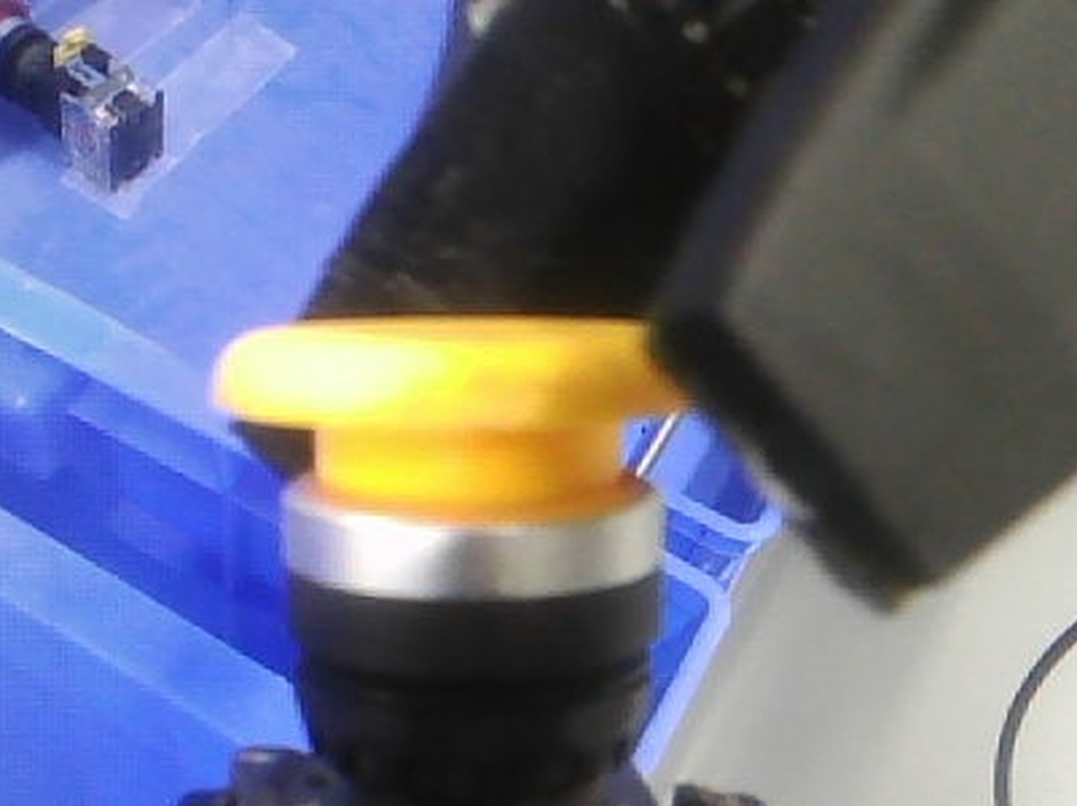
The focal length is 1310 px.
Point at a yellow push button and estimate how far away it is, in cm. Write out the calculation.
Location: (457, 417)
Edge pixels: (248, 419), (627, 419)
Apparent span = 627 − 248 = 379 px
Real span ≈ 2.6 cm
Distance from the camera = focal length × real span ÷ apparent span = 1310 × 2.6 ÷ 379 = 9.0 cm
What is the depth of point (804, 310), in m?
0.07
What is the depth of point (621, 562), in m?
0.10
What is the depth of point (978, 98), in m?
0.07
